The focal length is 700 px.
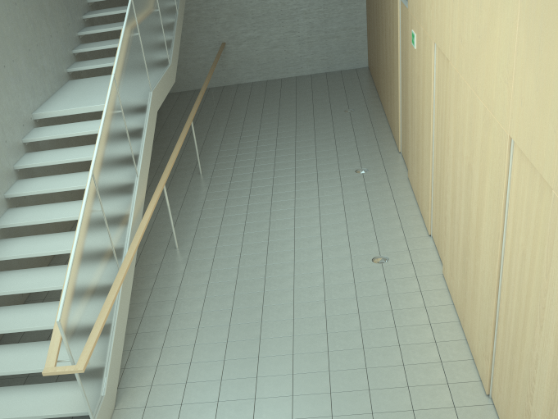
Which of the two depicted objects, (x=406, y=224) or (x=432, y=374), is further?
(x=406, y=224)

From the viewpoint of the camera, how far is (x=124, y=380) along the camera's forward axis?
626 cm

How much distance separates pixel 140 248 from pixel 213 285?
1.62m

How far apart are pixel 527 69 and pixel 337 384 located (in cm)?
281

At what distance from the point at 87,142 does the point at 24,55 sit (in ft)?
6.98

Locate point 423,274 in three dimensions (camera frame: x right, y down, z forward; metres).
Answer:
(1.52, 0.68, 7.49)

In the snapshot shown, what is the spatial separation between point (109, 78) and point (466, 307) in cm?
658

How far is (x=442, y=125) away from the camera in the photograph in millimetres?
7342

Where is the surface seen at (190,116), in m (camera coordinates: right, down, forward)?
(-1.33, -1.33, 11.20)

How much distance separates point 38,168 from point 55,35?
236 cm

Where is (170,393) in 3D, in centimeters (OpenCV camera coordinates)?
(-96, 158, 597)

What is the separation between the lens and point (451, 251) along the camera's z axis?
270 inches

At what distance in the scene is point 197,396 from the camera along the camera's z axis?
5882 mm

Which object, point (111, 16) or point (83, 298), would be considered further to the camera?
point (111, 16)

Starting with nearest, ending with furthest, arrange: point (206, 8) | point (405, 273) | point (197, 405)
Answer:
1. point (197, 405)
2. point (405, 273)
3. point (206, 8)

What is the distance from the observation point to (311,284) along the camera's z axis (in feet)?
24.9

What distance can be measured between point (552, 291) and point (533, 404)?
0.81 m

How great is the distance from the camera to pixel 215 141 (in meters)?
13.0

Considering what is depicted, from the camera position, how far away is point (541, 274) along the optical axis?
4.11 m

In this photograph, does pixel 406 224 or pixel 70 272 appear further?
pixel 406 224

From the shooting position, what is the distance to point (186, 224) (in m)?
9.61

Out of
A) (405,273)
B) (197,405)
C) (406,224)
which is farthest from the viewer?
(406,224)

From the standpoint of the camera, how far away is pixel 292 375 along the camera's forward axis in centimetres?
601
